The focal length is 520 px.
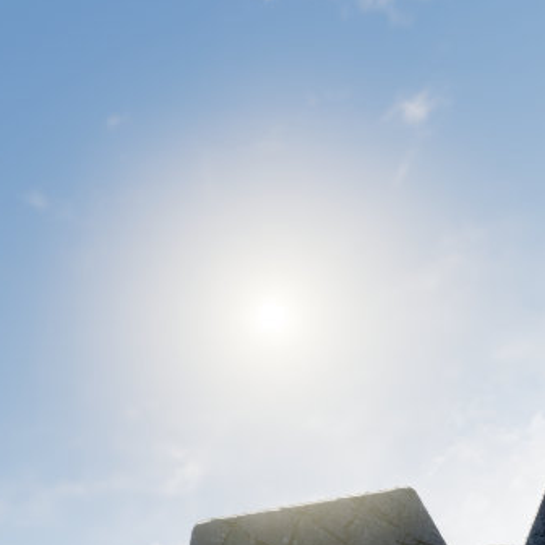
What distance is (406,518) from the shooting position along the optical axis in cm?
285

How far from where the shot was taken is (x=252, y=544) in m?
2.42

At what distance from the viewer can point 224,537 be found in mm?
2390

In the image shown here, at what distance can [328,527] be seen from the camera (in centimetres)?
263

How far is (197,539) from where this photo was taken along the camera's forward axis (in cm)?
237

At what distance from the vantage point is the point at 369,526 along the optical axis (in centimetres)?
272

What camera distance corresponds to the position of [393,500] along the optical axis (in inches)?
114

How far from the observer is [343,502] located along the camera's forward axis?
2.78 meters

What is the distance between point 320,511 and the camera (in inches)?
106
